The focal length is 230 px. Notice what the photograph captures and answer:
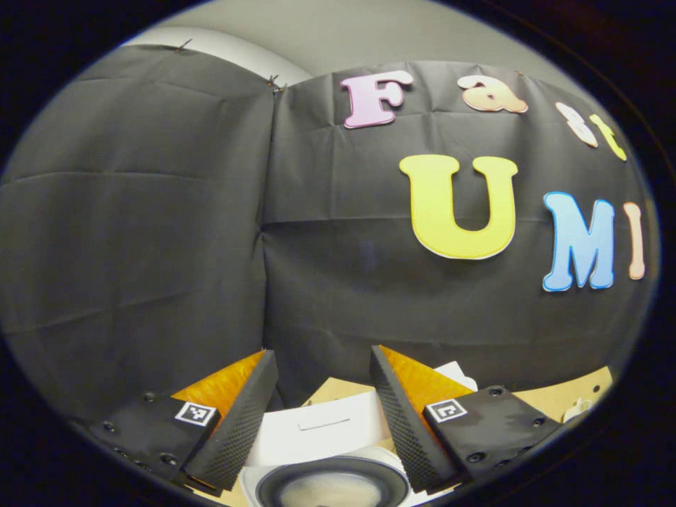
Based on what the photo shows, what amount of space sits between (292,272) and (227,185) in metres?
0.419

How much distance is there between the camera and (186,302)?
22.02 inches

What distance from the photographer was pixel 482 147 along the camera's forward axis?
1.682ft

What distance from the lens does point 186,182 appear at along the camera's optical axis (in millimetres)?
545

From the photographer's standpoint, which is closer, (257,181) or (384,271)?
(384,271)

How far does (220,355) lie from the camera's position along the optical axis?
64.1cm

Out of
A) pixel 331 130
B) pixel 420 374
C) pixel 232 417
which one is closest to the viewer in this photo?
pixel 232 417

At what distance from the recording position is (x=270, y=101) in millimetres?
796

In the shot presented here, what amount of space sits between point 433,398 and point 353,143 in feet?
2.580

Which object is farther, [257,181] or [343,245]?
[257,181]

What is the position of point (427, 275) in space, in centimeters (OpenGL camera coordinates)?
(25.7, -7.1, -60.7)

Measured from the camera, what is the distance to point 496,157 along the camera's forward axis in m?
0.491

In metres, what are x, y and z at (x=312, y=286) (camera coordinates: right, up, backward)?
(-0.086, -0.126, -0.747)

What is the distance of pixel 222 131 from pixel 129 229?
0.507 m

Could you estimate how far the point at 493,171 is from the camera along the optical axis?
500mm

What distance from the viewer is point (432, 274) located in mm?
600

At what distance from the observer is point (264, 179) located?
32.00 inches

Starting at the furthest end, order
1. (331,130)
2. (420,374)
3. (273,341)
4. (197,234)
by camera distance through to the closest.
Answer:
1. (273,341)
2. (331,130)
3. (197,234)
4. (420,374)

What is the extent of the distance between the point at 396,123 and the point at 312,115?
1.150ft

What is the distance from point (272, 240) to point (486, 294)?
2.450 feet

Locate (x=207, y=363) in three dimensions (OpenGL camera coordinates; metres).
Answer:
(-0.441, -0.435, -0.591)

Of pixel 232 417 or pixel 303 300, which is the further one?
pixel 303 300

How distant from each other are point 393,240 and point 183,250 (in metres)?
0.630
